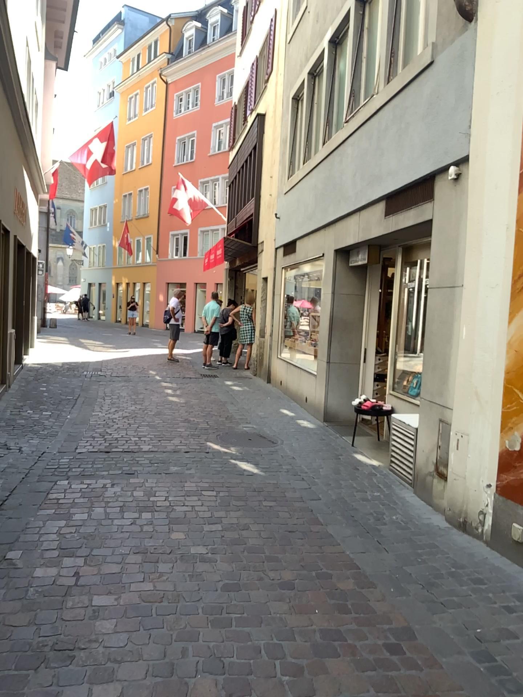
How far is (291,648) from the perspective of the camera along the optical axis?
2.43 meters

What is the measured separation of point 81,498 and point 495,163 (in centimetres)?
355

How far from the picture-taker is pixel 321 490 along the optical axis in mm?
4676

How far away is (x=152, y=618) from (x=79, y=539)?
1015 millimetres

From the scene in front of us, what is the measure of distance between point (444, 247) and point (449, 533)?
2063 mm

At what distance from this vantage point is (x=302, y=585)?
3.00 meters

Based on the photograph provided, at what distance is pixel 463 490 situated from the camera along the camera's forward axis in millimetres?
3932

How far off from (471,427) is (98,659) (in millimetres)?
2653

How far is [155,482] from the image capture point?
14.9ft

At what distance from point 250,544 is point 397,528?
1076mm

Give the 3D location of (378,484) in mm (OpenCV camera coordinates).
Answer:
(975, 1162, 4906)

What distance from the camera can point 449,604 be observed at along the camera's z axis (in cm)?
292

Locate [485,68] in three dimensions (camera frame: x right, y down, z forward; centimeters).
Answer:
(143, -179, 375)

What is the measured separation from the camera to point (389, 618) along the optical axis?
274 cm

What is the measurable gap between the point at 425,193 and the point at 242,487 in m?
2.86

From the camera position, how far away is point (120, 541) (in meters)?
3.39

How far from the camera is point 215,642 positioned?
242 centimetres

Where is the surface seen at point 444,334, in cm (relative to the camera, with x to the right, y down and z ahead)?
(137, -9, 441)
